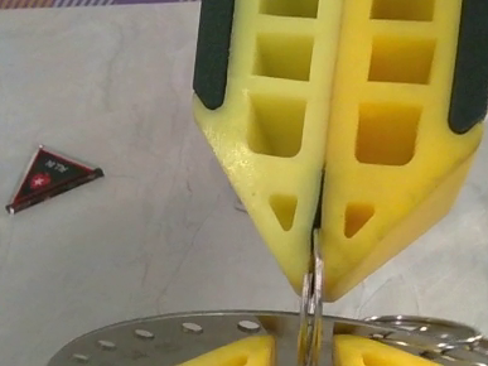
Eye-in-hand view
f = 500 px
Query: If a pointer landed on the red triangle when it was meant for the flat grey disc, which direction would correct it, right or left? Return JSON.
Result: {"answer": "right"}
Query: If the red triangle were spun around to face directly away from the flat grey disc, which side of the picture would it be facing, left or right? Return JSON.
Result: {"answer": "left"}
